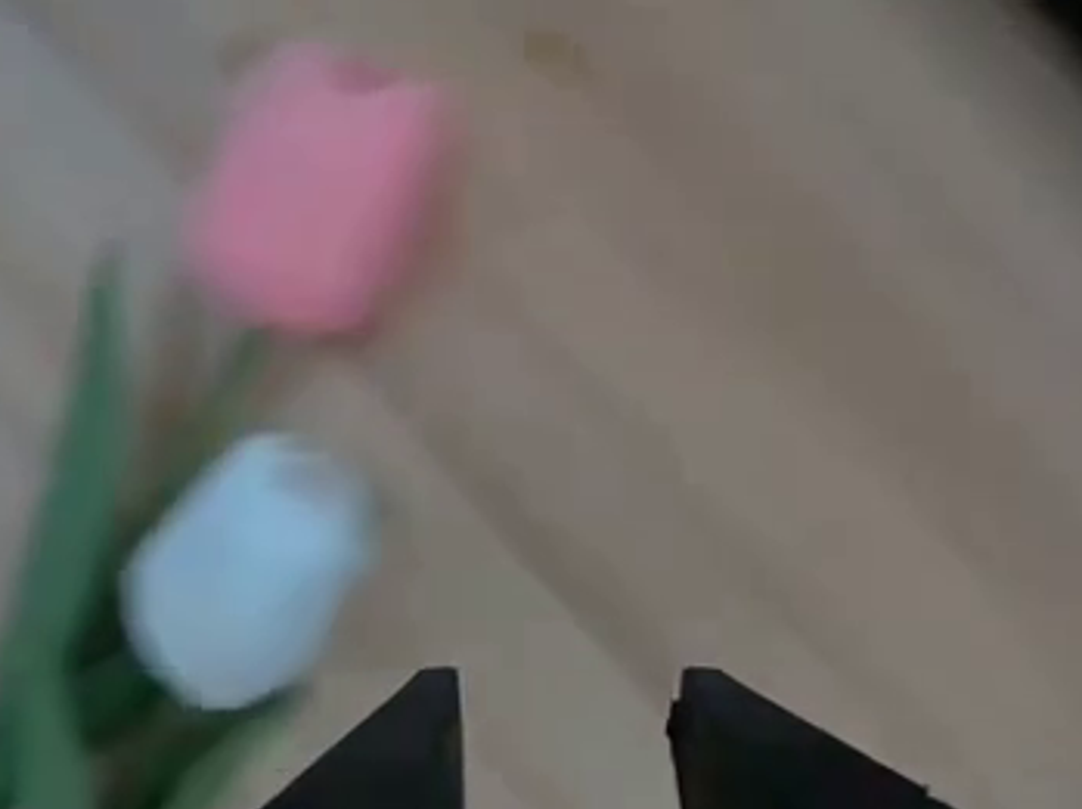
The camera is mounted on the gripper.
Sliding the white tulip seen at <237, 571> over to the pink tulip seen at <311, 187> would move it in the image in this vertical direction: up.
to get centred horizontally in the frame, the white tulip seen at <237, 571> needs to go right.
